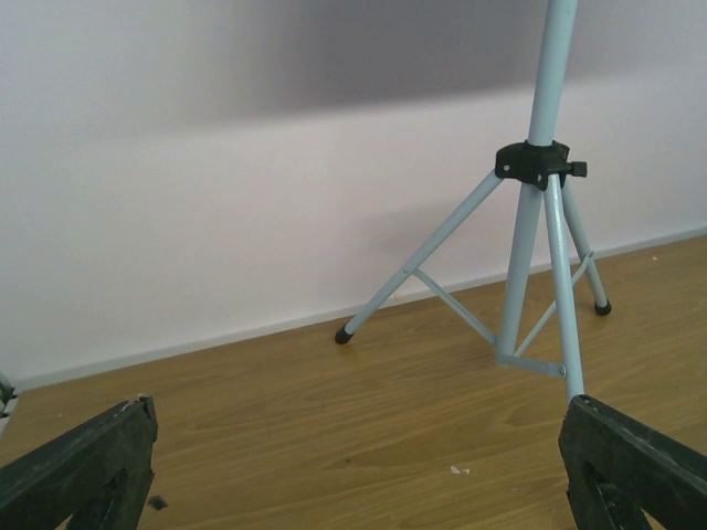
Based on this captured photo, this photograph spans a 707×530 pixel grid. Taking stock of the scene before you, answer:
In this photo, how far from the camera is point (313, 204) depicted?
0.55 metres

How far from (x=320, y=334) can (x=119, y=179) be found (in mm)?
303

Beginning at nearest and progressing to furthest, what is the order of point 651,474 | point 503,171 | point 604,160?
point 651,474
point 503,171
point 604,160

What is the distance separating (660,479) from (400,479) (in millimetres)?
382

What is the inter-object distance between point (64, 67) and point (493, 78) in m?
0.46

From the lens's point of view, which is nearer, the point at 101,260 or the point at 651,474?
the point at 651,474

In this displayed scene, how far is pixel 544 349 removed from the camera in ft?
1.75

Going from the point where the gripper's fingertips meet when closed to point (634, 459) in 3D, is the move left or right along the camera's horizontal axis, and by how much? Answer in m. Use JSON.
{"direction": "right", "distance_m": 0.045}

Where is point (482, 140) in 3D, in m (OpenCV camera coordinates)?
(0.170, -0.169, 0.565)

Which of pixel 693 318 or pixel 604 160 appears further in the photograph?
pixel 604 160

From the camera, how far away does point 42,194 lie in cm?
45.6

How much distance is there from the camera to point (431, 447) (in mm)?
433

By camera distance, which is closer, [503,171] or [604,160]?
[503,171]

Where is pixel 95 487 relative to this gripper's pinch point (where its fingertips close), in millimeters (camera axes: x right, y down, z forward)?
(-46, 4, -20)

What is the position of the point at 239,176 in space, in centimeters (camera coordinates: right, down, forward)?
(-13.1, -10.9, 50.3)

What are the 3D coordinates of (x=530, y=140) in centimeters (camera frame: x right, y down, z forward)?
(14.4, -10.4, 34.8)

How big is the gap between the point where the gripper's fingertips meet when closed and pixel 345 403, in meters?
0.41

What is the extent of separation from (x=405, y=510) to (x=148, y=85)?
474mm

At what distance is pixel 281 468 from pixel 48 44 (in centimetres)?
45.3

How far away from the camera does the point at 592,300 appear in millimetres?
606

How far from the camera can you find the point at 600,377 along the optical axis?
493 millimetres

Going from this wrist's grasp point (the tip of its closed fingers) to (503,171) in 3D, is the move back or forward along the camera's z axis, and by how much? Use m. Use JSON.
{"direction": "forward", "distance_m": 0.271}

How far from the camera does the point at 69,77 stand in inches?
16.10

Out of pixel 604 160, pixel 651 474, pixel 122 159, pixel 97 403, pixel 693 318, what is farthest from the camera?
pixel 604 160

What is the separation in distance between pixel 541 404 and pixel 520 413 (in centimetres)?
2.7

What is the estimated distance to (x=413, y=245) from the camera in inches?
24.47

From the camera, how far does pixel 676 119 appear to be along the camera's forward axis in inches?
24.65
